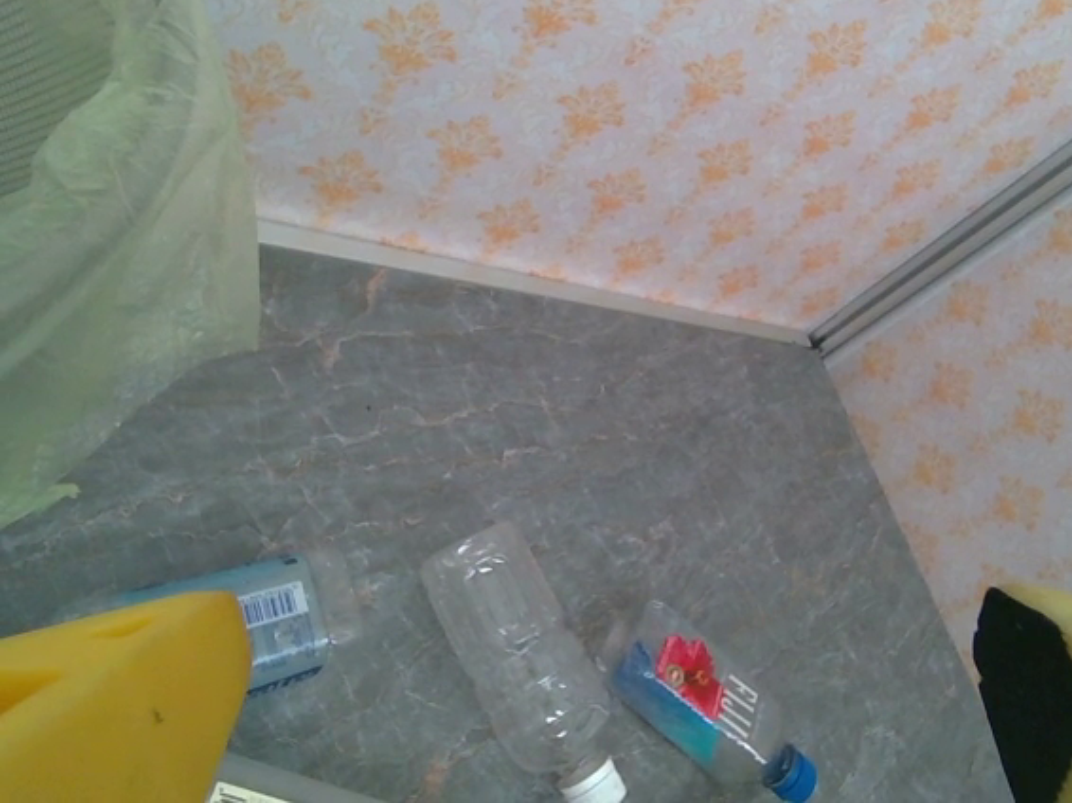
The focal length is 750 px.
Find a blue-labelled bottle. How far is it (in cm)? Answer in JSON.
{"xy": [678, 680], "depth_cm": 44.7}
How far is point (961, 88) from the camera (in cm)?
62.8
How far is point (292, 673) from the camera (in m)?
0.334
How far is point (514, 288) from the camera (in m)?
0.652
